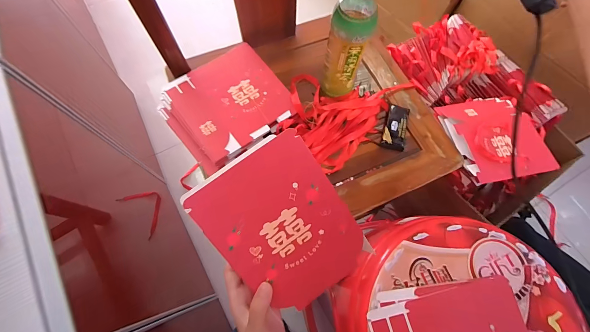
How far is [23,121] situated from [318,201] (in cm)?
67.6

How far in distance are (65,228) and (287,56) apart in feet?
2.356

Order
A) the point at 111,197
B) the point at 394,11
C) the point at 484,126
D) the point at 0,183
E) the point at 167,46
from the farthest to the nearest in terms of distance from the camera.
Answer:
the point at 394,11
the point at 111,197
the point at 484,126
the point at 167,46
the point at 0,183

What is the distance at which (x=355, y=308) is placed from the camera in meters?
0.362

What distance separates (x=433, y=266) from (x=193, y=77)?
1.563 feet

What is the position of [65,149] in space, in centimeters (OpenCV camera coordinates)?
(-58.0, -4.2, 68.6)

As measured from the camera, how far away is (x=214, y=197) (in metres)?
0.257

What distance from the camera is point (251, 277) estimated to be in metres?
0.276

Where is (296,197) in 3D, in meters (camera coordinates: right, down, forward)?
(0.001, 0.032, 0.274)

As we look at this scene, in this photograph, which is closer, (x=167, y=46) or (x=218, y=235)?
(x=218, y=235)

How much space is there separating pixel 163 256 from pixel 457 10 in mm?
1226

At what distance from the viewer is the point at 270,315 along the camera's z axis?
0.307 meters

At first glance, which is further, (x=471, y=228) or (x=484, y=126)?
(x=484, y=126)

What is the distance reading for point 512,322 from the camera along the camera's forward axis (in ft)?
1.096

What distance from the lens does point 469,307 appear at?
338 millimetres

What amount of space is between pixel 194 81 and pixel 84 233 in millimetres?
597

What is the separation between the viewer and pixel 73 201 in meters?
0.737

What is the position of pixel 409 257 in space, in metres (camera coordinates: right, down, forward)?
(0.152, 0.121, 0.360)

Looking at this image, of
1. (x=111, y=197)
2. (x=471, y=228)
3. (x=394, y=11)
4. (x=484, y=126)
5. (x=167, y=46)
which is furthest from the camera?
(x=394, y=11)

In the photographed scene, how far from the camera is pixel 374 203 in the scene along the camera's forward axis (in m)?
0.455

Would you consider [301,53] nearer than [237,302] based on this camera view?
No

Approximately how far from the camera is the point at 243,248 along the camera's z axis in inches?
10.66

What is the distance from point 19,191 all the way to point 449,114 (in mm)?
702
